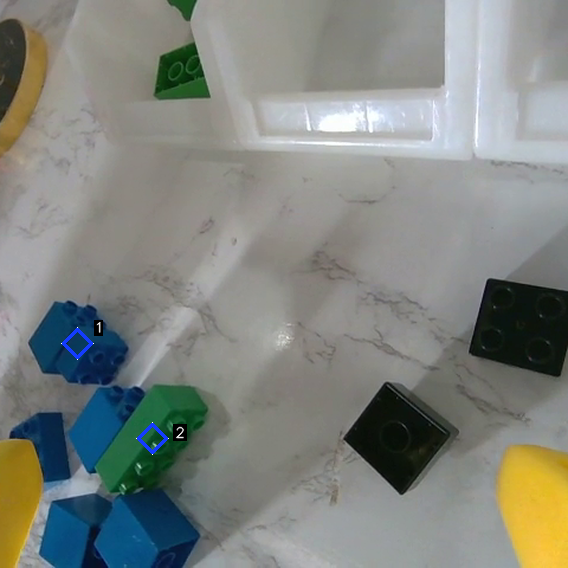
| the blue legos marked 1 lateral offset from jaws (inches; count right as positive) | -4.8 |
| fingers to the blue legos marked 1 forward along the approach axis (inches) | 7.1 |
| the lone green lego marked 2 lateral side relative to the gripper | left |
